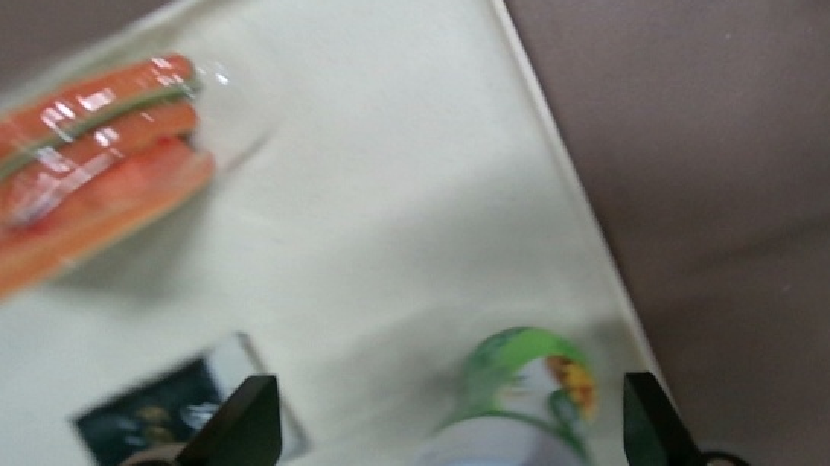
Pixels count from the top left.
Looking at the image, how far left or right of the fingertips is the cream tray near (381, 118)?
Left by 3.2cm
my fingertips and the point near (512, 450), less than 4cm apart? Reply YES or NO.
YES
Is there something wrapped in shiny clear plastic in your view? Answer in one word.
Yes
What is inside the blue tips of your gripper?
The gripper tips are black, not blue.
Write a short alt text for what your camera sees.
A blurry view past two dark gripper tips of a pale surface holding a plastic-wrapped orange pack, a dark printed packet and a container with a green label.
